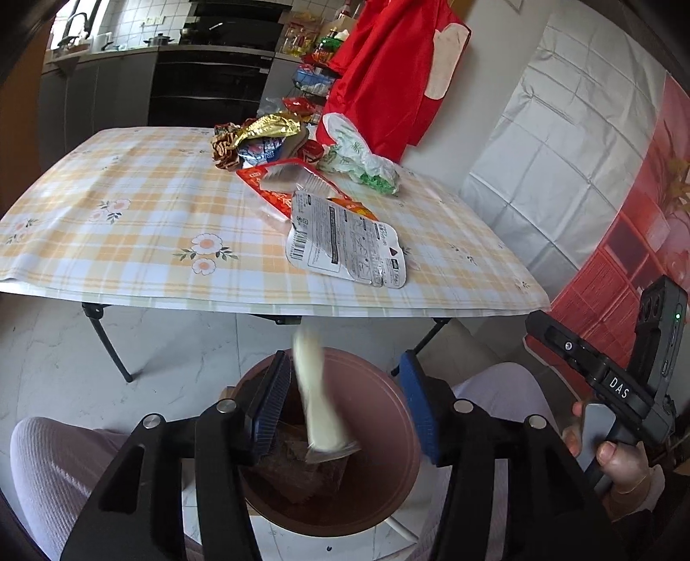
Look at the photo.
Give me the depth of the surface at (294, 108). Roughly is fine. 128cm
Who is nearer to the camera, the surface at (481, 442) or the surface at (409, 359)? The surface at (481, 442)
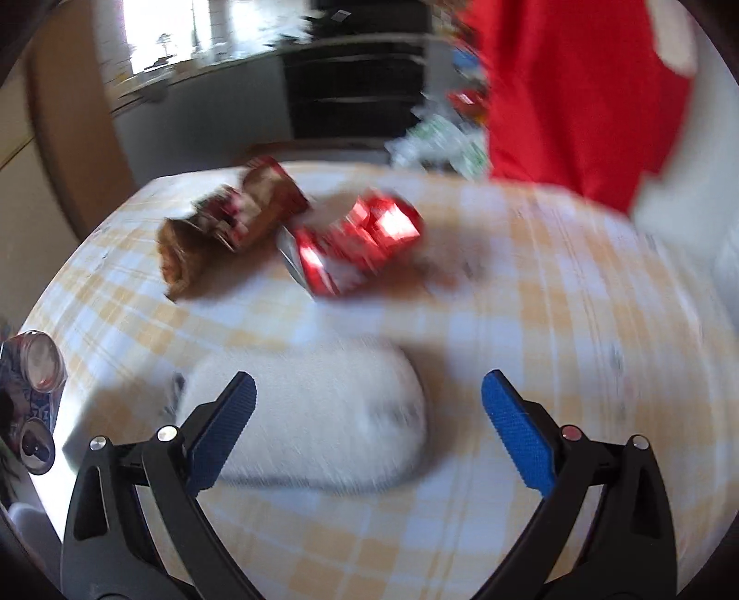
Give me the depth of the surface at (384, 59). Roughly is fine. 121cm
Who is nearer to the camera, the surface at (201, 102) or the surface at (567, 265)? The surface at (567, 265)
